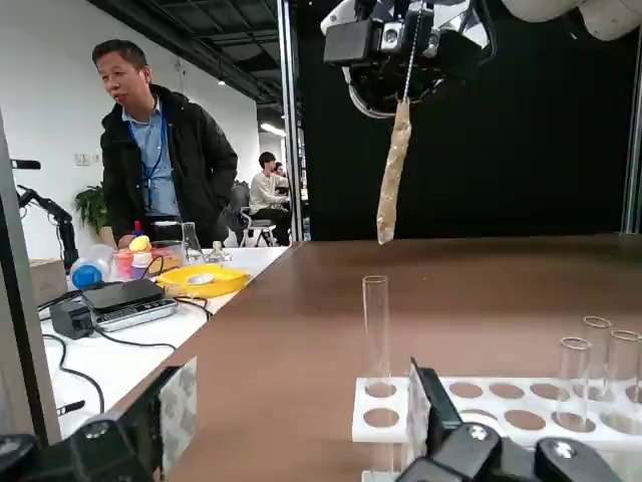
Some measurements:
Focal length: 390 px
Q1. What distance separates the brush @ (x=394, y=172) from the camera? Give it in cm. Format: JSON
A1. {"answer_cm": 32.7}

Q2. Judging by depth only, is the spot at pixel (x=438, y=51) nearer to the viewer than the small round white dish @ (x=201, y=280)? Format: JSON
A2. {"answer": true}

Q3. distance from camera to the spot at pixel (x=571, y=236)? Give it in cm. Format: JSON
A3. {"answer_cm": 130.1}

